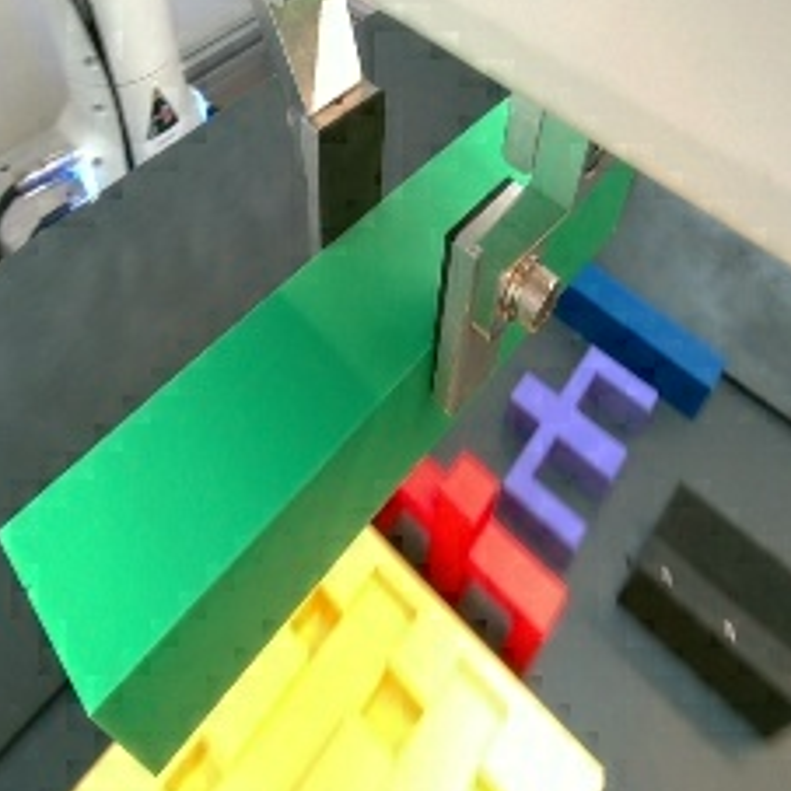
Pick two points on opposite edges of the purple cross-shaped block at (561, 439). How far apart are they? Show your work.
True span ≈ 15.6 cm
Opposite edges: (517, 520), (607, 358)
Apparent span = sqrt((607 - 517)^2 + (520 - 358)^2) = 185 px
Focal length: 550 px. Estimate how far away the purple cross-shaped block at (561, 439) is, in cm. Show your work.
Distance = focal length * true span / apparent span = 550 * 15.6 / 185 = 46.4 cm
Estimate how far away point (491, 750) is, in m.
0.329
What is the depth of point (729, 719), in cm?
39.0
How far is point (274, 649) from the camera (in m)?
0.356
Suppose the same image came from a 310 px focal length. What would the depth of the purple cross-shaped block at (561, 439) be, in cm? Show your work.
Distance = focal length * true span / apparent span = 310 * 15.6 / 185 = 26.1 cm
